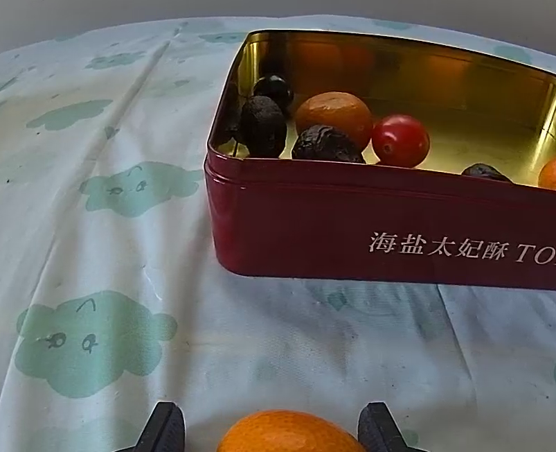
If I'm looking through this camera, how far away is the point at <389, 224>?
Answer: Close to 14.3 centimetres.
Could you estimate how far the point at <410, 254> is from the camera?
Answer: The camera is 15.3 centimetres from the point at <410, 254>.
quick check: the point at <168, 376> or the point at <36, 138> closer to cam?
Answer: The closer one is the point at <168, 376>.
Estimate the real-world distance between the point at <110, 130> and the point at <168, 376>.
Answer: The distance is about 18.9 centimetres.
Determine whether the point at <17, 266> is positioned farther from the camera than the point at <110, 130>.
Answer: no
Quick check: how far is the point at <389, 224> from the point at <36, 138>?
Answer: My estimate is 25.0 centimetres.
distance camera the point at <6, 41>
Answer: 59.5 centimetres or so.
